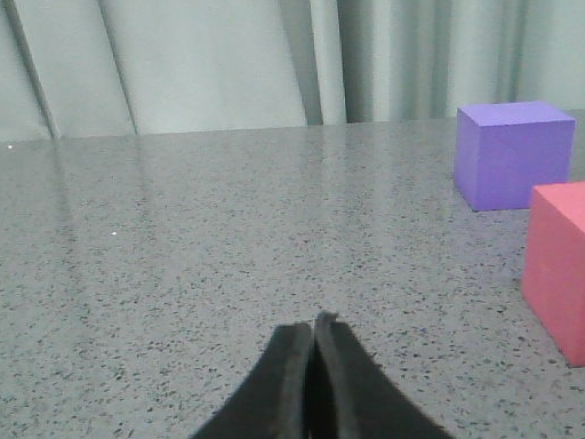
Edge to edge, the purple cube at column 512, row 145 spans 7.8 centimetres.
